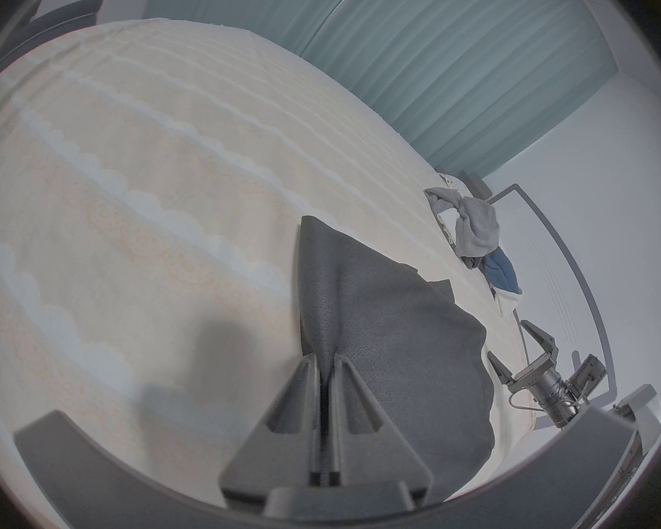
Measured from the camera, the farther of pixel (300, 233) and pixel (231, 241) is pixel (300, 233).
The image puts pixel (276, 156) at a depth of 6.4in.
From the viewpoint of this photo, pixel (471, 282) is 15.9in away.
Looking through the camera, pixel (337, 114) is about 14.4in away.
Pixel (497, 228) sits 15.9in from the camera.
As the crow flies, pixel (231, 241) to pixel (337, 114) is 16.6in.
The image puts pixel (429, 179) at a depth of 27.1in.
